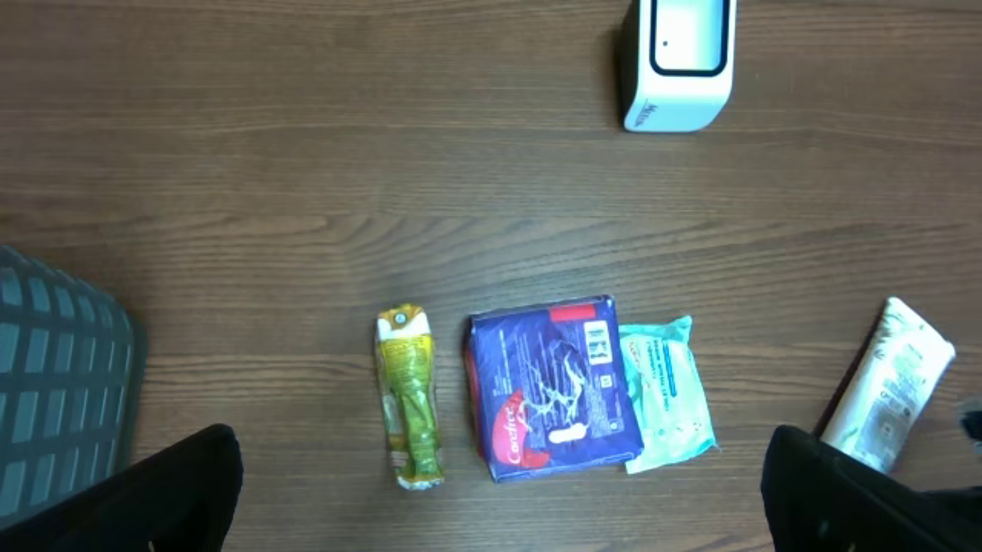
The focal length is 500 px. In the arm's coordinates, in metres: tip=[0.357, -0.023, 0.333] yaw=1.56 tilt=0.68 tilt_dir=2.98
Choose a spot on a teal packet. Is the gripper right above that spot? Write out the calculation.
Teal packet: at (666, 391)
Spot straight below the gripper: (444, 401)
Gap right in the picture ≈ 0.183 m
Gap up in the picture ≈ 0.010 m
Picture right, in the arm's axes = (cos(yaw), sin(yaw)) = (cos(1.56), sin(1.56)) = (0.011, 1.000)
Picture up, in the arm's axes = (-sin(yaw), cos(yaw)) = (-1.000, 0.011)
Move = gap right × picture right + gap up × picture up = 0.183 × (0.011, 1.000) + 0.010 × (-1.000, 0.011) = (-0.008, 0.183) m
Target = tip + move = (0.357, -0.023) + (-0.008, 0.183) = (0.349, 0.160) m
Length of the move = √((-0.008)² + 0.183²) = 0.183 m
Lined up (within 0.02 m)? 0.183 ≥ 0.02, so no
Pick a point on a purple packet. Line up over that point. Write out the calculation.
Purple packet: at (550, 400)
Spot straight below the gripper: (444, 401)
Gap right in the picture ≈ 0.078 m
Gap up in the picture ≈ 0.003 m
Picture right, in the arm's axes = (cos(yaw), sin(yaw)) = (cos(1.56), sin(1.56)) = (0.011, 1.000)
Picture up, in the arm's axes = (-sin(yaw), cos(yaw)) = (-1.000, 0.011)
Move = gap right × picture right + gap up × picture up = 0.078 × (0.011, 1.000) + 0.003 × (-1.000, 0.011) = (-0.002, 0.078) m
Target = tip + move = (0.357, -0.023) + (-0.002, 0.078) = (0.355, 0.055) m
Length of the move = √((-0.002)² + 0.078²) = 0.078 m
Lined up before the move (within 0.02 m)? 0.078 ≥ 0.02, so no
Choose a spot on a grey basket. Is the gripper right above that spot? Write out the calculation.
Grey basket: at (72, 339)
Spot straight below the gripper: (444, 401)
Gap right in the picture ≈ -0.238 m
Gap up in the picture ≈ 0.038 m
Picture right, in the arm's axes = (cos(yaw), sin(yaw)) = (cos(1.56), sin(1.56)) = (0.011, 1.000)
Picture up, in the arm's axes = (-sin(yaw), cos(yaw)) = (-1.000, 0.011)
Move = gap right × picture right + gap up × picture up = -0.238 × (0.011, 1.000) + 0.038 × (-1.000, 0.011) = (-0.041, -0.238) m
Target = tip + move = (0.357, -0.023) + (-0.041, -0.238) = (0.316, -0.261) m
Length of the move = √((-0.041)² + (-0.238)²) = 0.242 m
Lined up (within 0.02 m)? 0.242 ≥ 0.02, so no
